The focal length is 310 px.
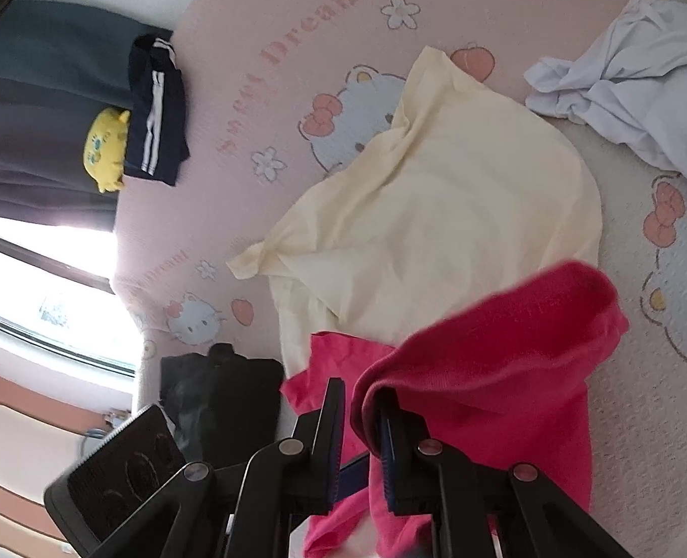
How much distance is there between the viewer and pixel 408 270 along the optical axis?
30.8cm

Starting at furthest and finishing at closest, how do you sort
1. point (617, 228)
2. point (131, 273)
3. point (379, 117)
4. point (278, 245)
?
point (131, 273), point (278, 245), point (379, 117), point (617, 228)

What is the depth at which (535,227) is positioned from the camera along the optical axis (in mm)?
200

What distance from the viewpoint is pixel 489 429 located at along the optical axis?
0.353 ft

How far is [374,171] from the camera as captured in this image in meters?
0.391

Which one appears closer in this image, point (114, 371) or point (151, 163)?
point (151, 163)

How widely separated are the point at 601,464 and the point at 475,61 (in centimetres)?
44.7

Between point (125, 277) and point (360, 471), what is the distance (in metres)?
0.809

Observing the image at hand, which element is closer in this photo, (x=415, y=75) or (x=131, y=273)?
(x=415, y=75)

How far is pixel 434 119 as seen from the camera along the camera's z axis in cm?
34.0

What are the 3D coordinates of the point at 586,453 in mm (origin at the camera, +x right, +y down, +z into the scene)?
(129, 91, 106)

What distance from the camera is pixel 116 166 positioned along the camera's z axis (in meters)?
0.472

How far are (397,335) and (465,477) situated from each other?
0.773ft

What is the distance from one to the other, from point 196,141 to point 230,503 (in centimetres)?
53.2

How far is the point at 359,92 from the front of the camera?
1.220ft

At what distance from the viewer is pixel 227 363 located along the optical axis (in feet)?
1.498

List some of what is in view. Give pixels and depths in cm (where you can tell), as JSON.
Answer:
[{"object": "pink garment", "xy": [489, 359], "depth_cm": 9.6}, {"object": "cream garment", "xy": [438, 208], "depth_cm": 29.8}, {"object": "crumpled white garment", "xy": [640, 88]}, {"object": "yellow plush", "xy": [104, 153]}, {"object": "pink cartoon-cat bed sheet", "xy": [288, 133], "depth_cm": 42.1}, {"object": "window", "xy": [36, 284]}]

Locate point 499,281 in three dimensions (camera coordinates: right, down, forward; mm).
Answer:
(119, 0, 216)
